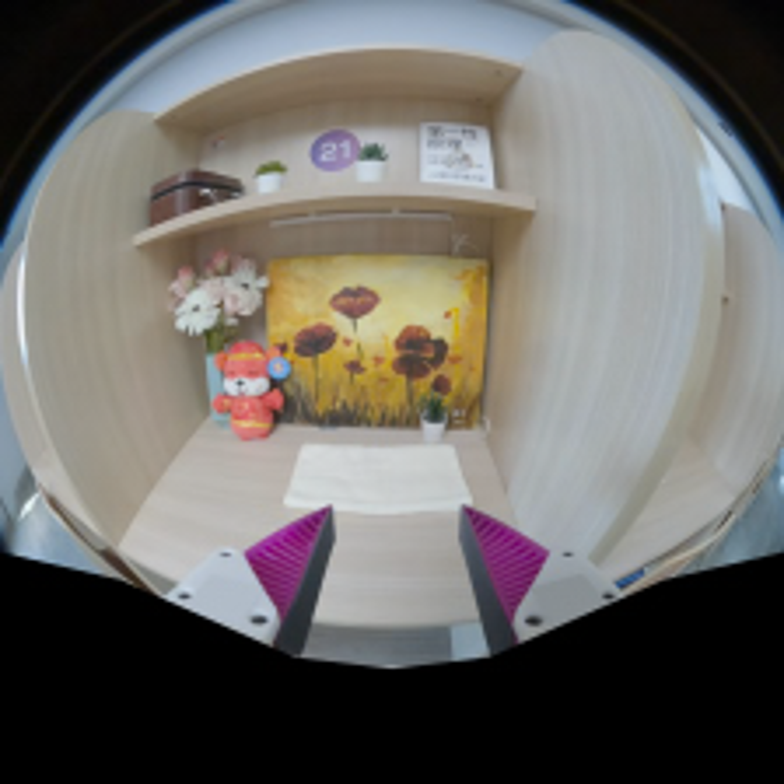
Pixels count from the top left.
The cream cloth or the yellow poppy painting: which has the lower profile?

The cream cloth.

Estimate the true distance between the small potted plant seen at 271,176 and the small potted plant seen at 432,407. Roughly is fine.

~23 in.

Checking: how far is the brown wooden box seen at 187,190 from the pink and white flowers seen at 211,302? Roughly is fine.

~10 in.

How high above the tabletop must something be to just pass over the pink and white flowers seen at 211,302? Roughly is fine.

~16 in.

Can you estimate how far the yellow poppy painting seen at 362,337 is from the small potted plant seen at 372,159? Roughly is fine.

~15 in.

